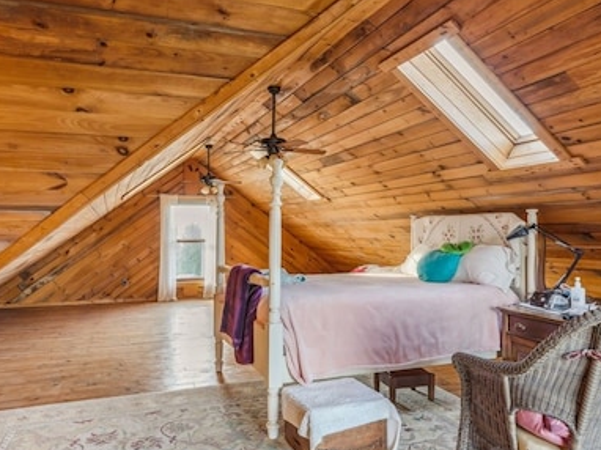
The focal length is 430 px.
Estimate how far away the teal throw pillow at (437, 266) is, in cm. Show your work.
Endpoints: (417, 265), (459, 265)
True size ≈ 36.9 cm
Size in pixels = 459 − 417 = 42 px
Depth = focal length × true size / size in pixels = 430 × 36.9 / 42 = 377.8 cm
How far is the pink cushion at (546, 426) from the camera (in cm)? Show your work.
Endpoints: (515, 414), (571, 438)
True size ≈ 22.4 cm
Size in pixels = √((571 − 515)² + (438 − 414)²) = 61 px
Depth = focal length × true size / size in pixels = 430 × 22.4 / 61 = 157.9 cm
